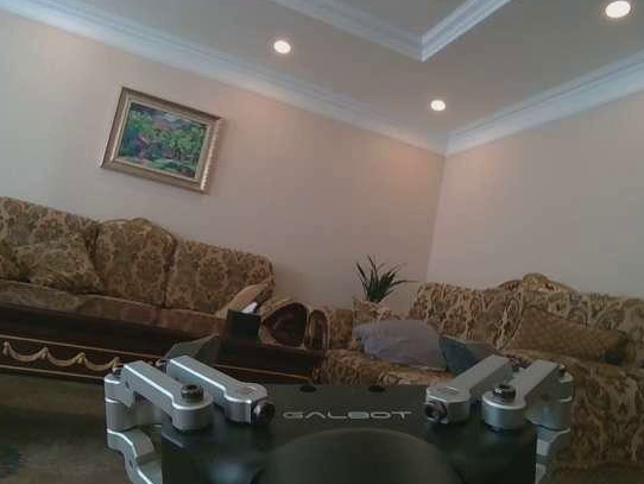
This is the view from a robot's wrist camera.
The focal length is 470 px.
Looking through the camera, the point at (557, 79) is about 326.3cm away.
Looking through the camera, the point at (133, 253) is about 317.1cm away.
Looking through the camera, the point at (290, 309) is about 291.3cm away.
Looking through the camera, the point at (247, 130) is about 382.8cm away.
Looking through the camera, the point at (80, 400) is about 218.6cm away.
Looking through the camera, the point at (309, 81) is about 395.1cm away.
